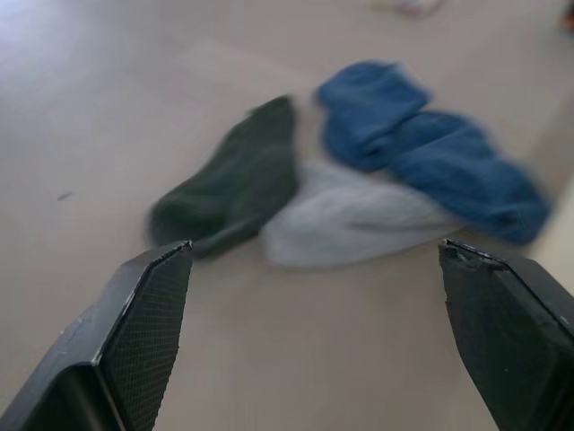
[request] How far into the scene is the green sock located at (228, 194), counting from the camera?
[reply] Approximately 23.2 centimetres.
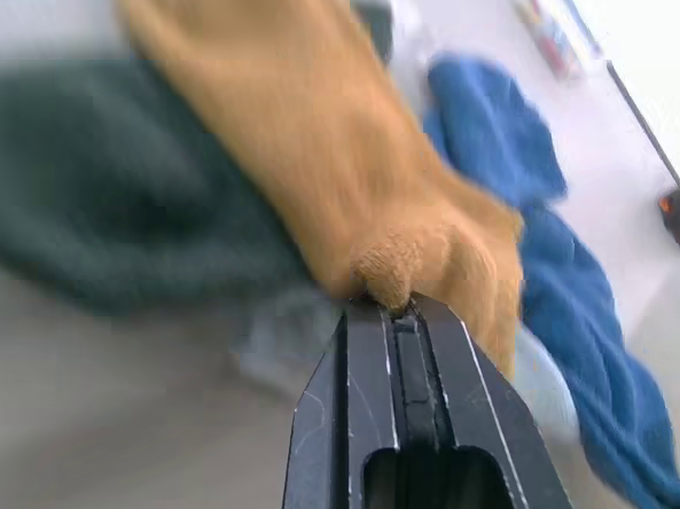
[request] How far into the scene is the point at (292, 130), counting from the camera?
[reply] Approximately 10.6 centimetres.
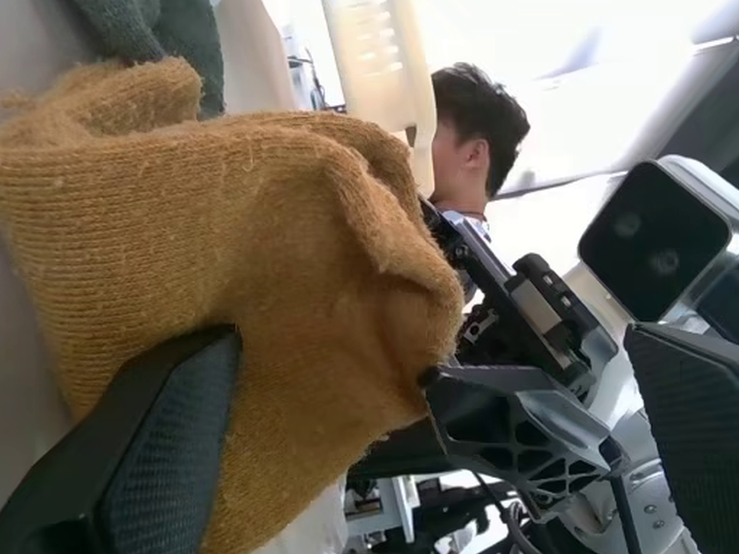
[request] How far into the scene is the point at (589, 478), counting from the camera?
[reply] Approximately 13.8 centimetres.
